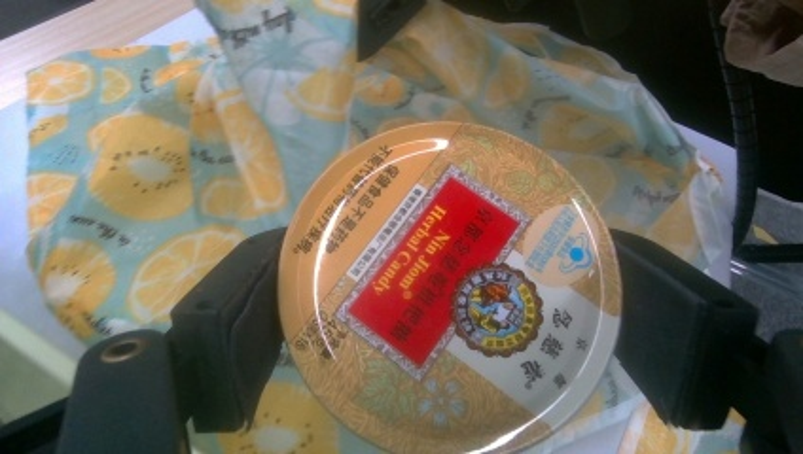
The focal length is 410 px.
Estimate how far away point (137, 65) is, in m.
0.312
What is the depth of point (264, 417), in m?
0.192
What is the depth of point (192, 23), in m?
0.370
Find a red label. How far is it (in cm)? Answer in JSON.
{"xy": [455, 241], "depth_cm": 7.3}
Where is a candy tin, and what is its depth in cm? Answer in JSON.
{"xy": [449, 294], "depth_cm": 7.0}
